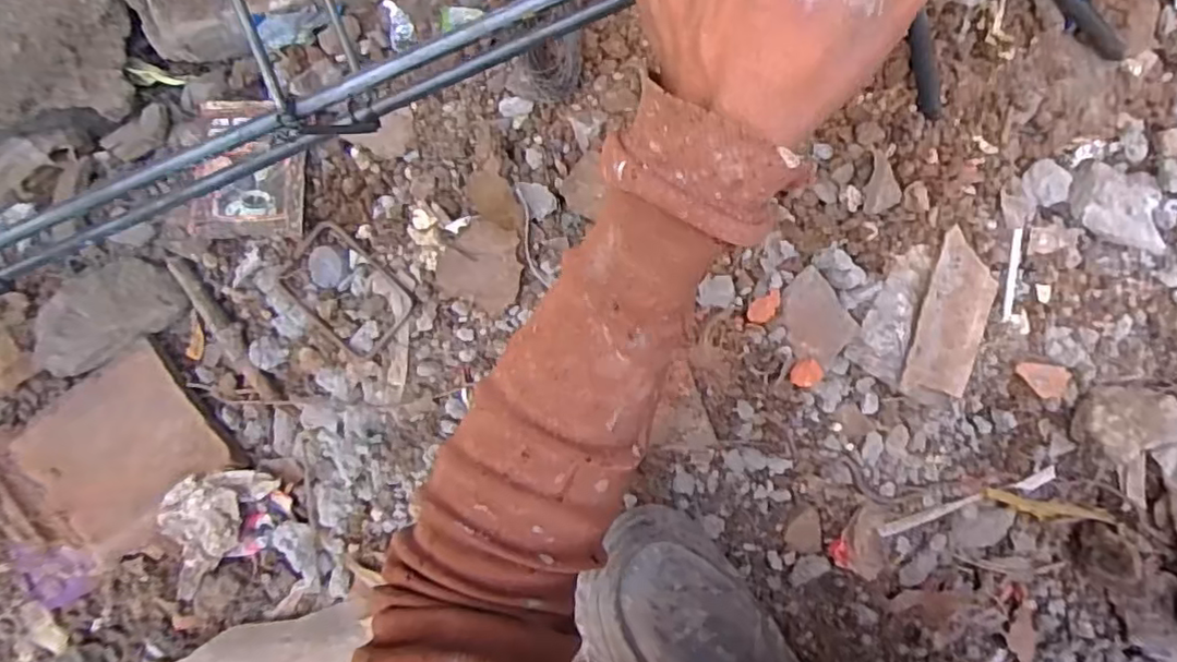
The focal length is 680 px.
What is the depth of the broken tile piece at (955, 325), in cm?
45.4
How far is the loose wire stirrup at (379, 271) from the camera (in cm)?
48.0
